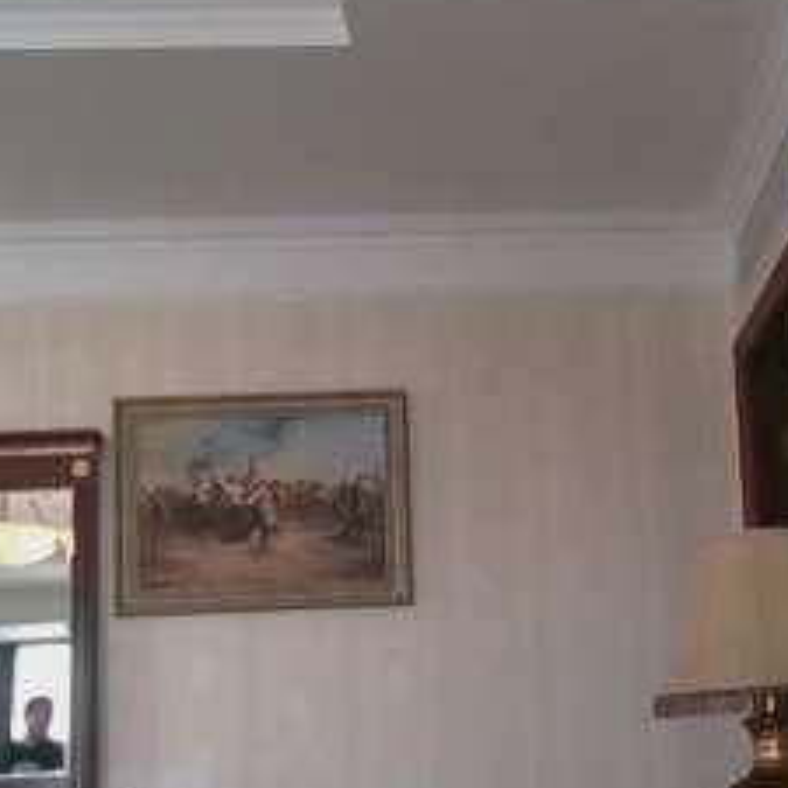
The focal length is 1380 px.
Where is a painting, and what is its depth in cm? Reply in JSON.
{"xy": [267, 502], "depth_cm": 373.9}
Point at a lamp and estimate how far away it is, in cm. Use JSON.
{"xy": [772, 635], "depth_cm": 235.1}
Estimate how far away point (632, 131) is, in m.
3.435
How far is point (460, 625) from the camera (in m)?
3.731
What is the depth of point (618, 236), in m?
3.928
